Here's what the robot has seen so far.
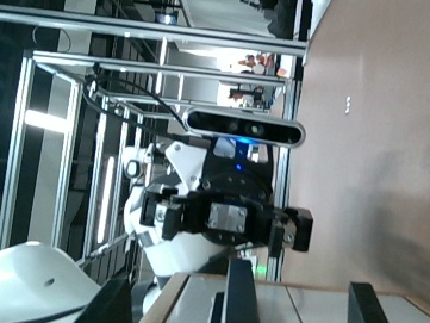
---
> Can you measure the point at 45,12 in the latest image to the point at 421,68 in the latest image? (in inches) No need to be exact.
~50 inches.
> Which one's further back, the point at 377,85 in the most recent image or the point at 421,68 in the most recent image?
The point at 377,85 in the most recent image.
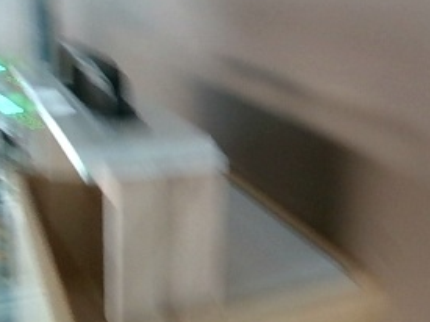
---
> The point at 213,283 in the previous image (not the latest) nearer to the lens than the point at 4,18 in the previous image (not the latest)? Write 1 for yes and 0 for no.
1
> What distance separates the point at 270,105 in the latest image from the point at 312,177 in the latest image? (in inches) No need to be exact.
~3 inches.
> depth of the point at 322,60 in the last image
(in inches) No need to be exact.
~17 inches.
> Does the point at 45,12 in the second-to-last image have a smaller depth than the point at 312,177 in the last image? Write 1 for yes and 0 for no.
0
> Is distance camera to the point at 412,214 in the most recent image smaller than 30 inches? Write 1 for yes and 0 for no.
1
